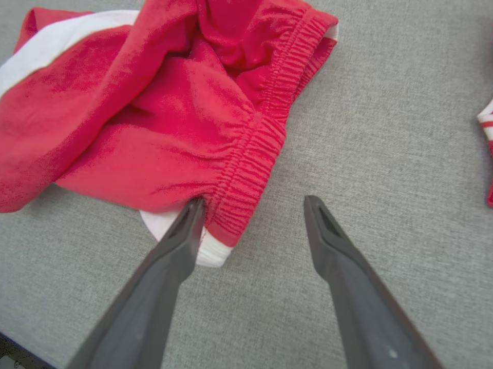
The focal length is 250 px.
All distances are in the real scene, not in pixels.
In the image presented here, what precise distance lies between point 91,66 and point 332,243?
170mm

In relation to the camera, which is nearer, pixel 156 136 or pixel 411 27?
pixel 156 136

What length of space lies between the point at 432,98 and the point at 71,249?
10.02 inches

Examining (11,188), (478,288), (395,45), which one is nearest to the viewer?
(478,288)

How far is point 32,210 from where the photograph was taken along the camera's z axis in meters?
0.18

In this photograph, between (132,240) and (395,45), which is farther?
(395,45)

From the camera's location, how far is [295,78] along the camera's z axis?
144 millimetres

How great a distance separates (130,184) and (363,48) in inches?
7.14

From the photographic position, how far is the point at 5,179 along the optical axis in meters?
0.15

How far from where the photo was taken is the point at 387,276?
131mm

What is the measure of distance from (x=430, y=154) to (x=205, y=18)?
155 millimetres

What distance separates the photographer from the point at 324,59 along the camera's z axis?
0.564 feet

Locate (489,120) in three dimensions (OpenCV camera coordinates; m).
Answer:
(0.138, -0.036, 0.140)

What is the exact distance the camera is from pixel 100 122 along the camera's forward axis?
141 mm

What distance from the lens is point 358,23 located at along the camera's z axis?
0.19 meters

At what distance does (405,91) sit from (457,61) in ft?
0.15

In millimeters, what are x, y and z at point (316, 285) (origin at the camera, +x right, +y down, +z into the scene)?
(37, 54, 135)

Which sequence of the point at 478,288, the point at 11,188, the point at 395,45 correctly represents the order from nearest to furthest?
the point at 478,288, the point at 11,188, the point at 395,45

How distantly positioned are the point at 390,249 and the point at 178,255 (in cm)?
11.3

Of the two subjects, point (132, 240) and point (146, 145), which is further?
point (132, 240)

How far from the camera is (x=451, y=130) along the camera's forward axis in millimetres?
151

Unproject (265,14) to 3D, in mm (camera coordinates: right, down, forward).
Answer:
(11, -97, 143)

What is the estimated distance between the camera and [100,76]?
15.3 centimetres
